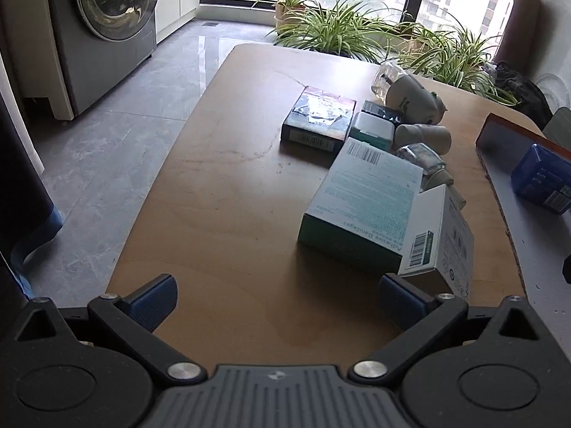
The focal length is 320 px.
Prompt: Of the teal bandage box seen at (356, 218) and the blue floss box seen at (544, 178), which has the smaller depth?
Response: the teal bandage box

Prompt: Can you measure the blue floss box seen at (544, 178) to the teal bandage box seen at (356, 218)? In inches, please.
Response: 9.3 in

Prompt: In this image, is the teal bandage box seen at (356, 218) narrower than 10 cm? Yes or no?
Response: yes

